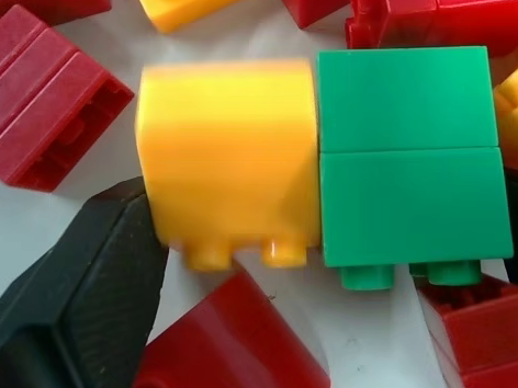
Input: Give your best guess for how wide the yellow brick at column 229, row 159 is. Use mm.
Output: 31 millimetres
Input: what is distance between the yellow brick at column 229, row 159 and the green block at column 414, row 171
Use mm.
Output: 33 millimetres
